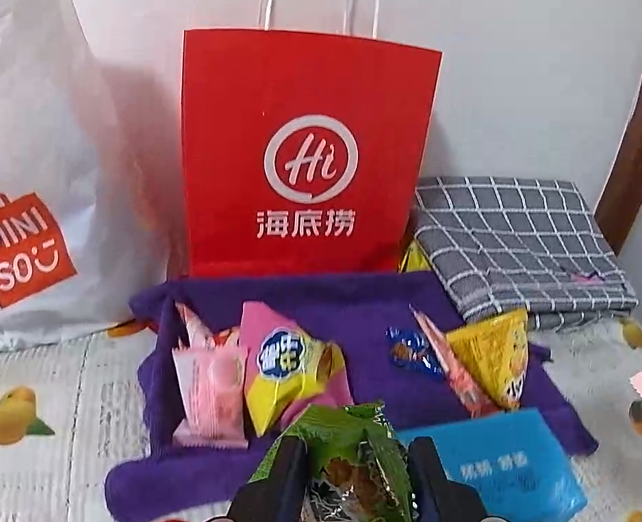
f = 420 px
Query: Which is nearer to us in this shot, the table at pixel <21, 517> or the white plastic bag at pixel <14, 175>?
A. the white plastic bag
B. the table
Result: B. the table
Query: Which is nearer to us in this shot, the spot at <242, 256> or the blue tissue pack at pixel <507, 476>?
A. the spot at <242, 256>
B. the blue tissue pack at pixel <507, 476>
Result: B. the blue tissue pack at pixel <507, 476>
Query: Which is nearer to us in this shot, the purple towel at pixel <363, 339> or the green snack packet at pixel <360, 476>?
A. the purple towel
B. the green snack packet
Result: B. the green snack packet
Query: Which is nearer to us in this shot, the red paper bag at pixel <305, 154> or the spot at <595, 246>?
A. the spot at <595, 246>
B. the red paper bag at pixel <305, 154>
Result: B. the red paper bag at pixel <305, 154>
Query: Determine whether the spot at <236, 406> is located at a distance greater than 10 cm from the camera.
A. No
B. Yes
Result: B. Yes
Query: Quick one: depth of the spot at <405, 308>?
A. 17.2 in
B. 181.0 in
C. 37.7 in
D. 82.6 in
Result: A. 17.2 in
